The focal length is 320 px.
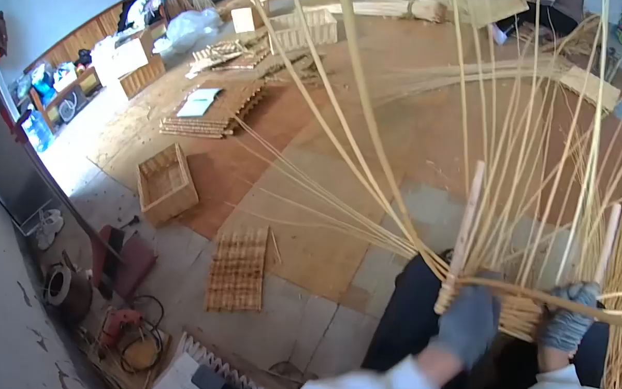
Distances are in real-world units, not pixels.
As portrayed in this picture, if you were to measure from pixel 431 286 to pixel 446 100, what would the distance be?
4.864 ft

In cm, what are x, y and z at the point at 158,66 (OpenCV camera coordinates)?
(-158.3, -121.7, 271.4)

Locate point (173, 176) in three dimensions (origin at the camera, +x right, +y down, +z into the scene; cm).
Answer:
(-76.1, -9.7, 162.5)

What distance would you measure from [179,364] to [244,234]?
0.660m

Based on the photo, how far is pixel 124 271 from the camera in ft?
3.705

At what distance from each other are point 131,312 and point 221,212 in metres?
0.593

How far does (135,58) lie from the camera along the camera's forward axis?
2420 mm

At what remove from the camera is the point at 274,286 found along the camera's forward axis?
1.087 meters

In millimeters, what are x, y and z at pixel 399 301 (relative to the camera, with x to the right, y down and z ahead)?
(144, 182, 501)

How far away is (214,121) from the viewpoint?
173.6 cm

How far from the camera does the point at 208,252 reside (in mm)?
1224

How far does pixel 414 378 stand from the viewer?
0.308 meters

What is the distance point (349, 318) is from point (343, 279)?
13.9cm

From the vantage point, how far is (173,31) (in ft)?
11.181

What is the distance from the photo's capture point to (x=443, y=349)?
32.3 cm

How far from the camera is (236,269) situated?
1149 mm
